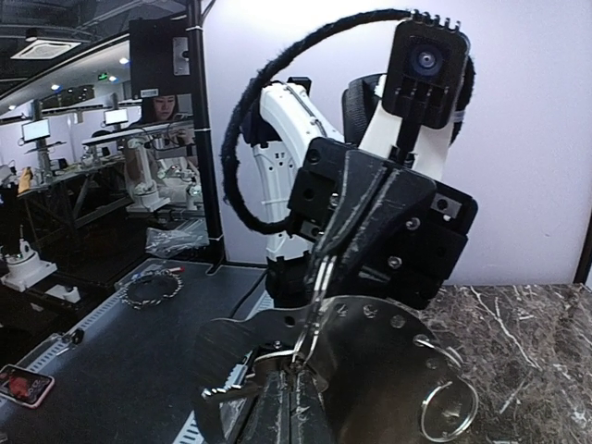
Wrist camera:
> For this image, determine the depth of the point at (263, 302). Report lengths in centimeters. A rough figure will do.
67 cm
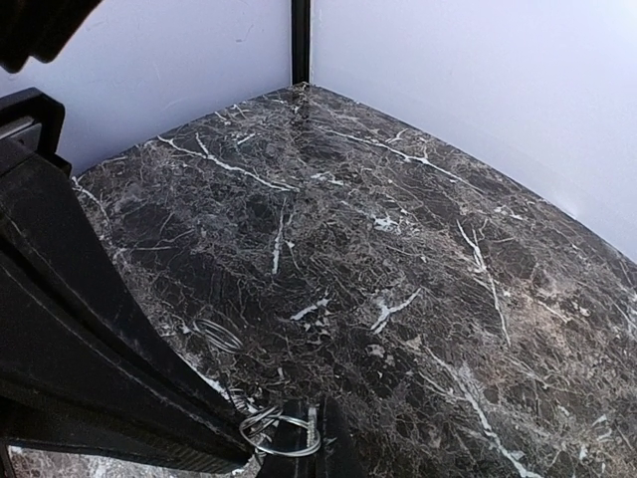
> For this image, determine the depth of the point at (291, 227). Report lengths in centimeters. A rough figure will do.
38 cm
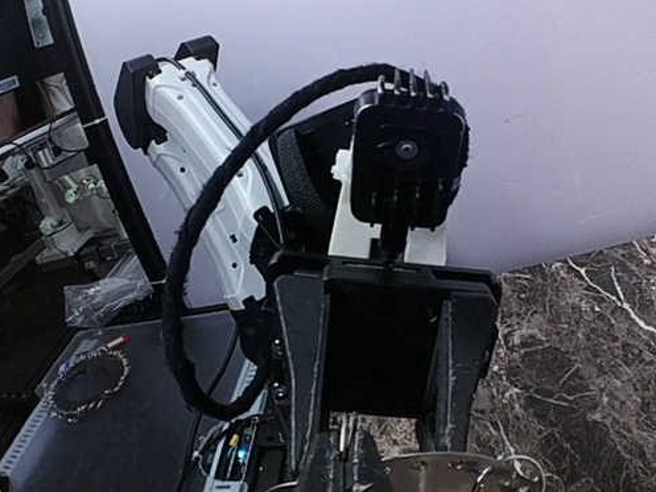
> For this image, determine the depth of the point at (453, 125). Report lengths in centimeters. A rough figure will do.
13 cm
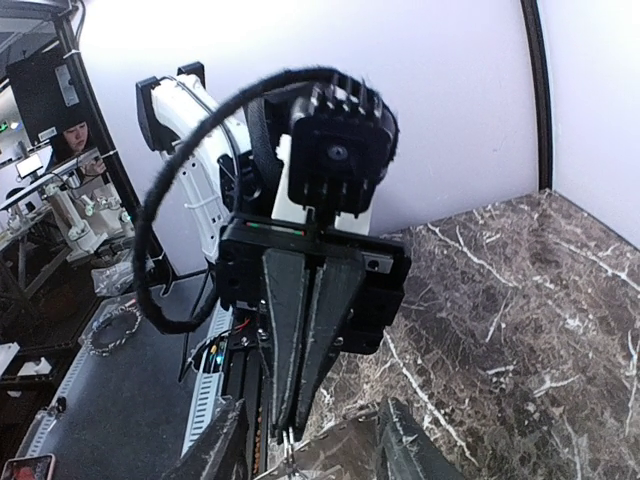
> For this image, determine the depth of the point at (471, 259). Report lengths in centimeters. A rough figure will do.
59 cm
